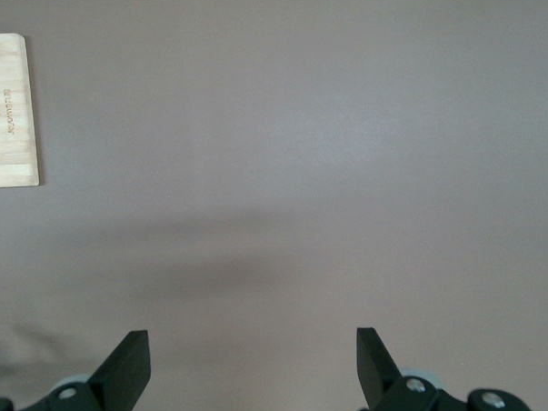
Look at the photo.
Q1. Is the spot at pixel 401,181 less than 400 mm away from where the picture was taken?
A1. No.

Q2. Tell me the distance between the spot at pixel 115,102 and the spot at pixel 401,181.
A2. Close to 481 mm.

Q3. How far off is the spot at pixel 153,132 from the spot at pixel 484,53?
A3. Looks like 545 mm.

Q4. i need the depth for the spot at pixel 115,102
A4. 569 mm, roughly.

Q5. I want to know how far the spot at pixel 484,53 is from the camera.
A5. It's 549 mm away.

